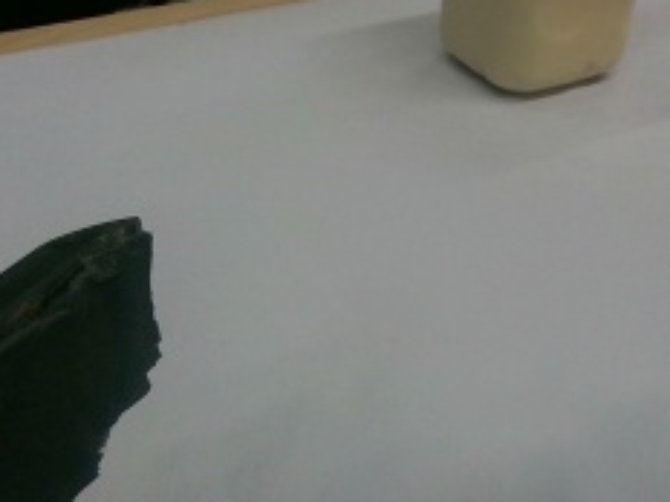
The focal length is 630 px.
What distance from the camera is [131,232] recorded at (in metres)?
0.086

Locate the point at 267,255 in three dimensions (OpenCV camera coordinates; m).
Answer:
(-0.025, 0.001, 0.238)

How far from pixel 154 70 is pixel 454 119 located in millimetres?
175

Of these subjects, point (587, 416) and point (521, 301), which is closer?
point (587, 416)

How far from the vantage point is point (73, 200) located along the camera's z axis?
27.3 cm

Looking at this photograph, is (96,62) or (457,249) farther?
(96,62)

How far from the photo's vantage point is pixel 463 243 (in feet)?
0.771

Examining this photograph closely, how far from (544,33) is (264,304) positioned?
7.34 inches

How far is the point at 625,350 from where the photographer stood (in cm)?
19.2

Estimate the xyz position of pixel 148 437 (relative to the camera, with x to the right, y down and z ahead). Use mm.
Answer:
(-52, 52, 185)

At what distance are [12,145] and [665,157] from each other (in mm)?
303

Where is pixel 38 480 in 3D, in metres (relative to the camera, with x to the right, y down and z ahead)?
(-0.030, 0.024, 0.069)

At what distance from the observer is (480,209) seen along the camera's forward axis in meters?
0.250

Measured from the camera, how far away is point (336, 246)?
0.239 meters

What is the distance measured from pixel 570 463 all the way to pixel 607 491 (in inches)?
0.46

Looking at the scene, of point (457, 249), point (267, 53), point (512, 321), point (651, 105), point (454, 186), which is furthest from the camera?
point (267, 53)

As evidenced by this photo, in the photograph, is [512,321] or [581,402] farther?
[512,321]

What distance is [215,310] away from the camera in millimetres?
219

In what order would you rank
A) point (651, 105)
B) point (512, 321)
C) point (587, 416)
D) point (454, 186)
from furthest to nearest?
point (651, 105)
point (454, 186)
point (512, 321)
point (587, 416)

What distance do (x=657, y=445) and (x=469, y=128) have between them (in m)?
0.174

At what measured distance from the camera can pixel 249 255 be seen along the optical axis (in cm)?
23.9

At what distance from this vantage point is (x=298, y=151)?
29.0 centimetres

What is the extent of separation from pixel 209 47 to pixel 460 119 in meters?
0.170
